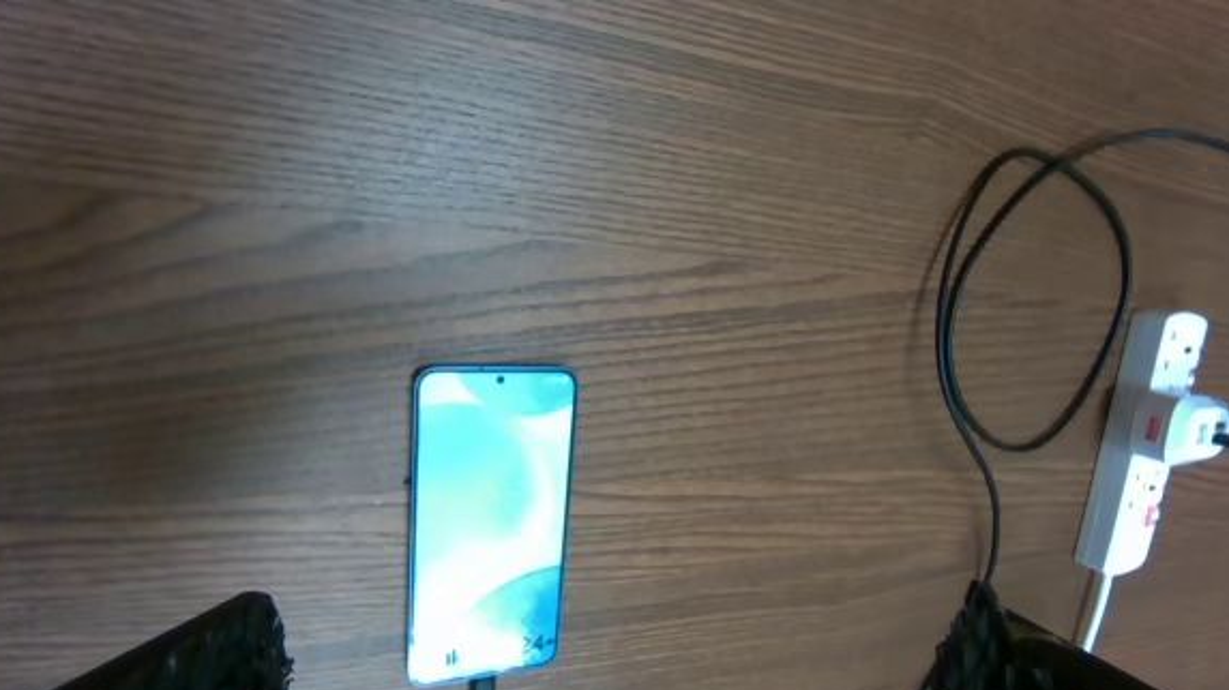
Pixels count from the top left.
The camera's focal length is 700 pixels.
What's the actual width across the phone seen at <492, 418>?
Approximately 2.9 inches.

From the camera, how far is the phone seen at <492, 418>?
12.6 inches, roughly.

